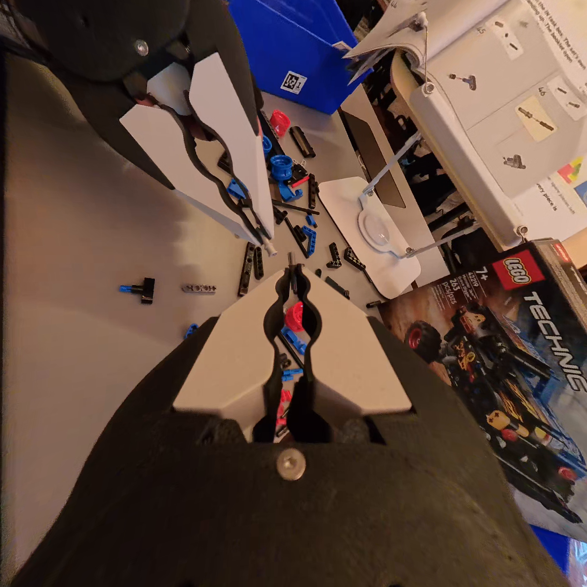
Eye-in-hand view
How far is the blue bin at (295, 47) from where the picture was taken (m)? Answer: 0.368
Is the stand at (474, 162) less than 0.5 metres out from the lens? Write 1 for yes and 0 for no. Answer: 1
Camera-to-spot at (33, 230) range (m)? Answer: 0.187
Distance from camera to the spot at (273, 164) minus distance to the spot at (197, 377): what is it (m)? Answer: 0.263
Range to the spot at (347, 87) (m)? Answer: 0.470
